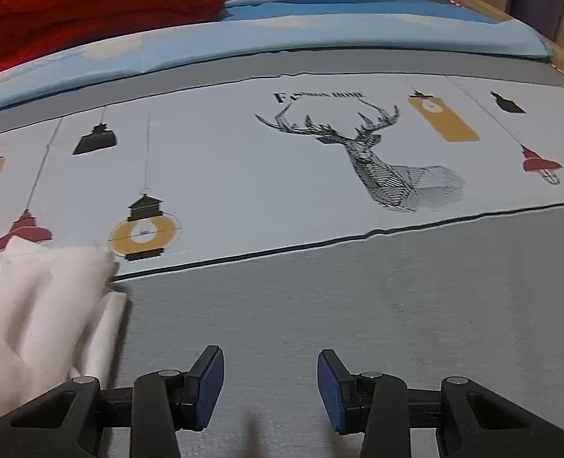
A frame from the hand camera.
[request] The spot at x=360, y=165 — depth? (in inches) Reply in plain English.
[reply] Maybe 15.5 inches.
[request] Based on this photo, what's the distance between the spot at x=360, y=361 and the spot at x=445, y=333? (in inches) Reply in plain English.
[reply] roughly 2.8 inches
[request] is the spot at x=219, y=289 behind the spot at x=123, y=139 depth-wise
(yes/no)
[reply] No
